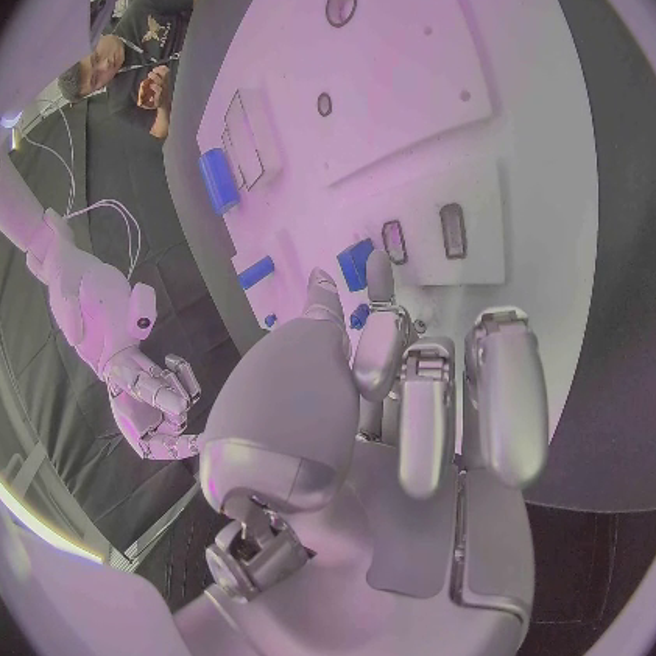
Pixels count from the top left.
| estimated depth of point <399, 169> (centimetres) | 10.2 |
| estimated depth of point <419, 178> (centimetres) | 9.4 |
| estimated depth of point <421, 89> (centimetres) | 6.9 |
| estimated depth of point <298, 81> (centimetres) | 10.8 |
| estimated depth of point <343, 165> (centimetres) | 11.9 |
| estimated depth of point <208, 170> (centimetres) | 20.0 |
